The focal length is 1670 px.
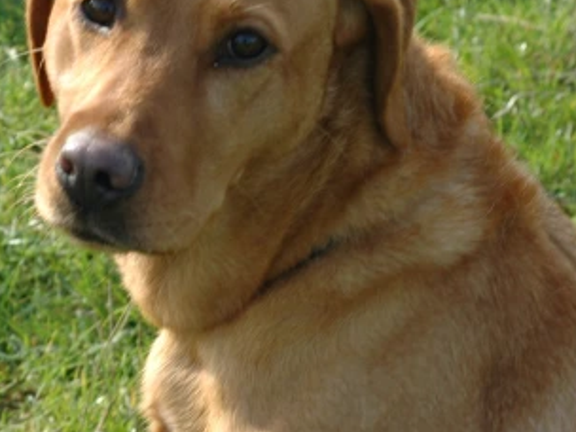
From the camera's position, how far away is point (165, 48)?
9.32 ft

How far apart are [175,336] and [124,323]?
1108mm

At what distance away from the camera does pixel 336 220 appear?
3006 millimetres

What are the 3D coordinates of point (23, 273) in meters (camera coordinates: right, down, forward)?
(-0.71, 0.16, 4.46)

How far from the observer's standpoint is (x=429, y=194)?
118 inches

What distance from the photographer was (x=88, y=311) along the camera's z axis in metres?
4.36

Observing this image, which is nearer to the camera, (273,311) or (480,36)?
(273,311)

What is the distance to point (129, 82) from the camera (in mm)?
2807

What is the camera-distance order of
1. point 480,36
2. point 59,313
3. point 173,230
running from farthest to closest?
point 480,36 > point 59,313 > point 173,230

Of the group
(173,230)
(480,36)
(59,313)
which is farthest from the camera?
(480,36)

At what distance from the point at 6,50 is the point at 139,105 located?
2.40 meters

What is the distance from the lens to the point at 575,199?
4.81 m

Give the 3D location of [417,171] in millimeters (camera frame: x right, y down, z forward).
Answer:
(230, -79, 3016)

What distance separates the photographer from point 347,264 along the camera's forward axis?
117 inches

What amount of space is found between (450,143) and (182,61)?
541 millimetres

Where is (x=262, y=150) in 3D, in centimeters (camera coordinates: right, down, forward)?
(-4, -11, 295)

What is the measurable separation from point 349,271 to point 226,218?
0.25 m

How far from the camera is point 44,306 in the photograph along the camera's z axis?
4.37m

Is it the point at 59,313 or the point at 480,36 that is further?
the point at 480,36

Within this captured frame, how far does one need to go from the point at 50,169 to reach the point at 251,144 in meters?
0.35

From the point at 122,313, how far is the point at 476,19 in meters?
1.68

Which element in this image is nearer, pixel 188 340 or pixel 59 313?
pixel 188 340

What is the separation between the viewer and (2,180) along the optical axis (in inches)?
187
